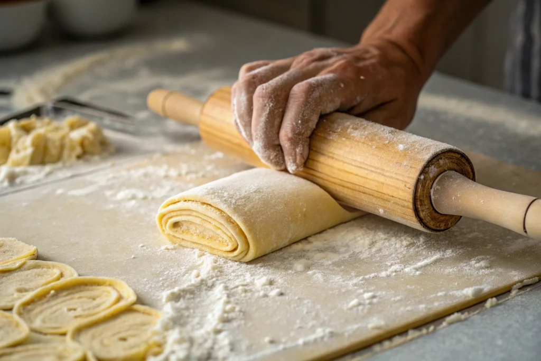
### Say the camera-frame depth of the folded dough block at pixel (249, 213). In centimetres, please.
68.7 cm

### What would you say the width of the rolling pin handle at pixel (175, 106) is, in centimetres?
2.5 cm

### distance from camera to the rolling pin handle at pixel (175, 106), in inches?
34.8 in

